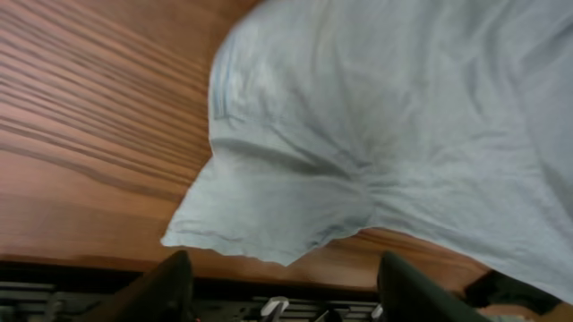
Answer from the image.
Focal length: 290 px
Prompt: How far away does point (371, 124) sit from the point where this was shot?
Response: It's roughly 24.9 cm from the lens.

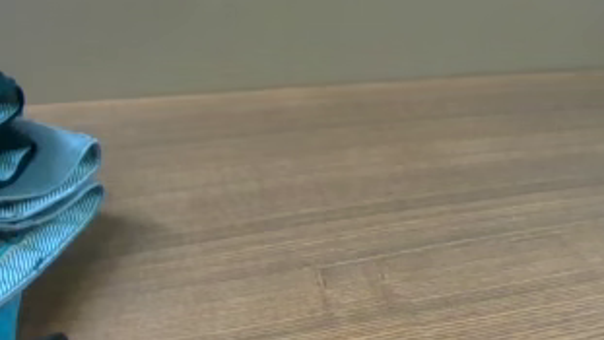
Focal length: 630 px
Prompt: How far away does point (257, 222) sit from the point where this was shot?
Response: It's roughly 43.7 cm from the lens.

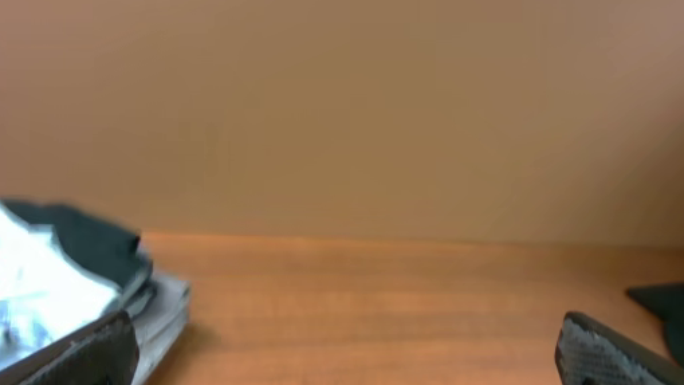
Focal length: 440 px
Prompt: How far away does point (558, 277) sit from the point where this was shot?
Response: It's roughly 73.3 cm from the lens.

